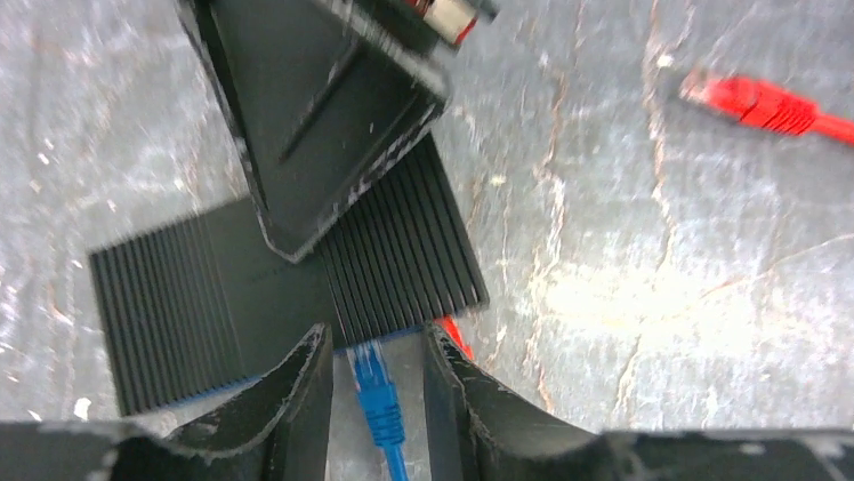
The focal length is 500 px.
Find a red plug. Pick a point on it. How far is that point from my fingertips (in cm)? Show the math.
Where the fingertips would meet: pixel (379, 336), depth ≈ 14.9 cm
Red plug: pixel (756, 102), depth ≈ 17.1 cm
Ahead = object depth - fingertip depth = 17.1 - 14.9 = 2.2 cm
Right of the fingertips ≈ 13.1 cm
Down from the fingertips ≈ -7.9 cm
Distance = sqrt(ahead^2 + right^2 + down^2) = sqrt(2.2^2 + 13.1^2 + (-7.9)^2) = 15.5 cm
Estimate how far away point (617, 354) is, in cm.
17.9
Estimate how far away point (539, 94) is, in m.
0.197
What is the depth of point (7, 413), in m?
0.217
